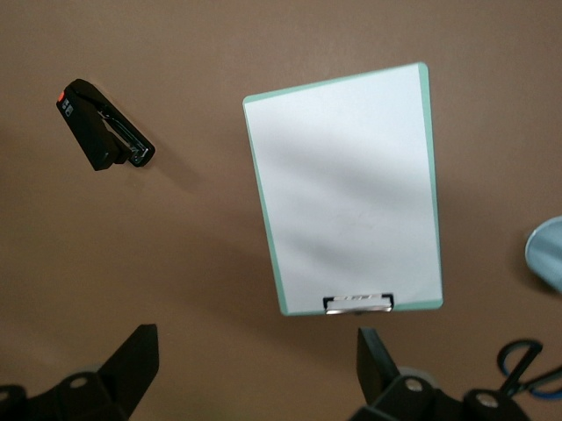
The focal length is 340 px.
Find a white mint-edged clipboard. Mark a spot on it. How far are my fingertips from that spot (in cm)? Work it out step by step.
Where the fingertips would meet: pixel (260, 335), depth ≈ 16.4 cm
White mint-edged clipboard: pixel (342, 146), depth ≈ 42.2 cm
Ahead = object depth - fingertip depth = 42.2 - 16.4 = 25.8 cm
Right of the fingertips ≈ 8.5 cm
Down from the fingertips ≈ -14.1 cm
Total distance = √(ahead² + right² + down²) = √(25.8² + 8.5² + (-14.1)²) = 30.6 cm
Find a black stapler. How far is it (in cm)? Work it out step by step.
Location: (86, 110)
Opposite edges: (62, 93), (126, 159)
Size in pixels = √((126 - 62)² + (159 - 93)²) = 92 px
True size ≈ 11.3 cm
Distance = focal length × true size / size in pixels = 340 × 11.3 / 92 = 41.8 cm
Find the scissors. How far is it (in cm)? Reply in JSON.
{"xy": [512, 386], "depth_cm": 45.2}
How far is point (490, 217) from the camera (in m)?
0.410
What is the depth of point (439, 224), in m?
0.424
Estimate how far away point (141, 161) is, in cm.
47.0
